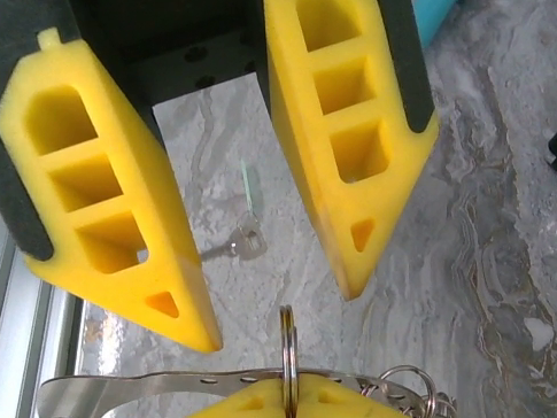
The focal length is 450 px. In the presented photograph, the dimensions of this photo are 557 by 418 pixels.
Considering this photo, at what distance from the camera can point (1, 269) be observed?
30.0 cm

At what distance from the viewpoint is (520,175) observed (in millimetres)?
350

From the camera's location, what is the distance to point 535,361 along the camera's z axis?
0.895ft

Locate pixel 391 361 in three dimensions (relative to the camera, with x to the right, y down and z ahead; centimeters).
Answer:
(7.0, 9.4, 27.2)

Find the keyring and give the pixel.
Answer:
(89, 399)

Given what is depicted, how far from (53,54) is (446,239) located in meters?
0.291

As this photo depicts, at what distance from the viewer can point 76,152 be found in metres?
0.080

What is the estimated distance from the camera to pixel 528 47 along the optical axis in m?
0.432

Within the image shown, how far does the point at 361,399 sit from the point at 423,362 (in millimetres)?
216

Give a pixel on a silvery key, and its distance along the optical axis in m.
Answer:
(244, 239), 0.314 m

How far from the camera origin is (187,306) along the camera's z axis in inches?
3.32

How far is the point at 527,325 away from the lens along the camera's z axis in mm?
285

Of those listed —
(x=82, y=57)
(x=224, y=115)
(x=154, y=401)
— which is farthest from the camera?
(x=224, y=115)

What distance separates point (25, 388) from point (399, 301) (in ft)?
0.774

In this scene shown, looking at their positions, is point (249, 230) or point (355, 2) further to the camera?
point (249, 230)

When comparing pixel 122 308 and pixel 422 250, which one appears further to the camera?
pixel 422 250

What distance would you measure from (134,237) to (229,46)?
61 millimetres

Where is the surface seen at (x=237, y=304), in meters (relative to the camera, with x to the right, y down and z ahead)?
(-0.027, 0.062, 0.289)

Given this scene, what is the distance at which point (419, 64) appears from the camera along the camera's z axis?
8.5 cm
